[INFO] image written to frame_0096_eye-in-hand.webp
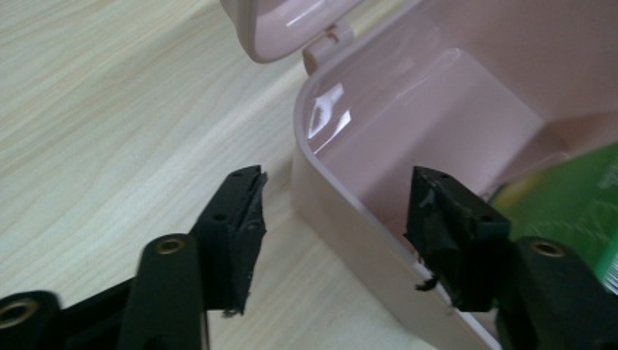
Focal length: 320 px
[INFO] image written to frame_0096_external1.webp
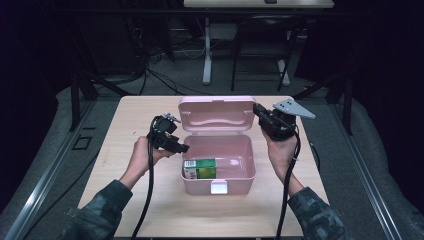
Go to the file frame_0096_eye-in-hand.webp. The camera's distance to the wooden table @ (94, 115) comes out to 23 centimetres.
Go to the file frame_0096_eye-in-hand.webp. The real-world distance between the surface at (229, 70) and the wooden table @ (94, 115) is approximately 11 centimetres.
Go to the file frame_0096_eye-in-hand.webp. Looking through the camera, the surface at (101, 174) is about 22 centimetres away.
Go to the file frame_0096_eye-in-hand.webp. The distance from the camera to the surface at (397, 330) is 21 centimetres.
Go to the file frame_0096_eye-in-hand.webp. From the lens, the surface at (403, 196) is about 24 centimetres away.
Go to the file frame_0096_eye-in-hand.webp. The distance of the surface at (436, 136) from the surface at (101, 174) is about 25 centimetres.
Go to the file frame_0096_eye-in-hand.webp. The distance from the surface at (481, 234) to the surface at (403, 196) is 17 centimetres.
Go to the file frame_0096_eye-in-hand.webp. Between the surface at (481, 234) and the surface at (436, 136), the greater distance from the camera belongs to the surface at (436, 136).
